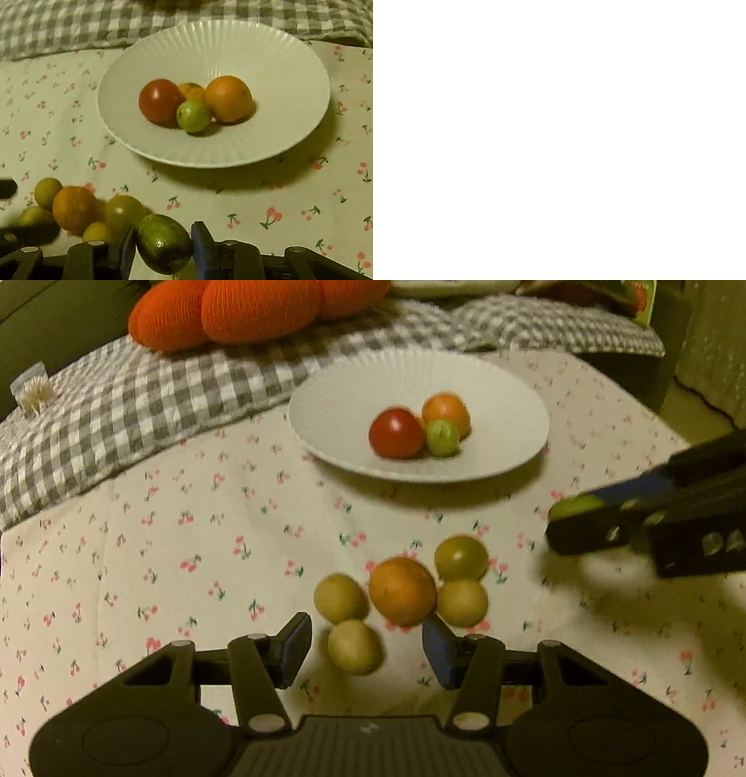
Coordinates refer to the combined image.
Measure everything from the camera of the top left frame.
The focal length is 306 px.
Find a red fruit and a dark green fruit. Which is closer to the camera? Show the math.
Red fruit: at (160, 100), depth ≈ 25.0 cm
Dark green fruit: at (163, 243), depth ≈ 12.3 cm
Depths: 12.3 < 25.0
Closer: dark green fruit
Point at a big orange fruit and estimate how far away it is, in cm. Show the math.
Location: (227, 98)
Opposite edges: (219, 77), (238, 121)
Apparent size = √((238 − 219)² + (121 − 77)²) = 48 px
Actual size ≈ 4.2 cm
Depth = focal length × actual size ÷ apparent size = 306 × 4.2 ÷ 48 = 26.8 cm
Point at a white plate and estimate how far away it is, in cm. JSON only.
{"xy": [307, 65], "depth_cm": 26.0}
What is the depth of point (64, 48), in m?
0.41
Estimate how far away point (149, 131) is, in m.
0.26
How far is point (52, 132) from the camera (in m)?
0.31
